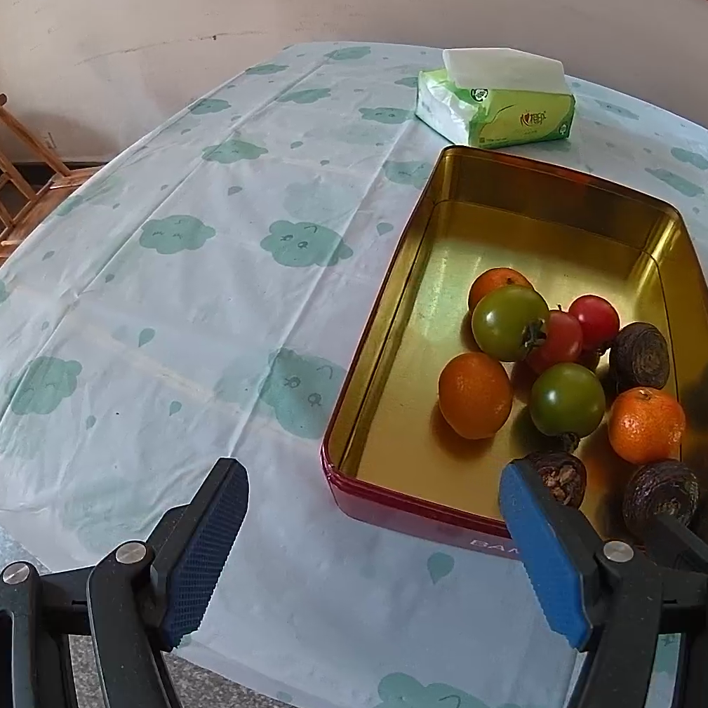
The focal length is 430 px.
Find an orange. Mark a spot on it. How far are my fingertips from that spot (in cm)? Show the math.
Where the fingertips would meet: at (372, 464), depth ~ 13.1 cm
Orange: at (475, 393), depth ~ 18.3 cm
Ahead = object depth - fingertip depth = 18.3 - 13.1 = 5.2 cm
Right of the fingertips ~ 4.4 cm
Down from the fingertips ~ -1.7 cm
Distance = sqrt(ahead**2 + right**2 + down**2) = sqrt(5.2**2 + 4.4**2 + (-1.7)**2) = 7.0 cm
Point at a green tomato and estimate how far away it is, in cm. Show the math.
Position in the image: (510, 316)
Opposite edges: (489, 355), (524, 286)
Span in the image = sqrt((524 - 489)**2 + (355 - 286)**2) = 77 px
Actual span ~ 3.5 cm
Distance = focal length * actual span / span in the image = 430 * 3.5 / 77 = 19.5 cm
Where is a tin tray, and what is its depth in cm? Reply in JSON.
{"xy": [572, 231], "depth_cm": 28.7}
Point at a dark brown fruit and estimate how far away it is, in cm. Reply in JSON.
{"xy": [662, 488], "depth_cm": 15.2}
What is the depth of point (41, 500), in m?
0.178
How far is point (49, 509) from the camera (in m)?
0.176
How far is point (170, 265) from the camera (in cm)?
27.6
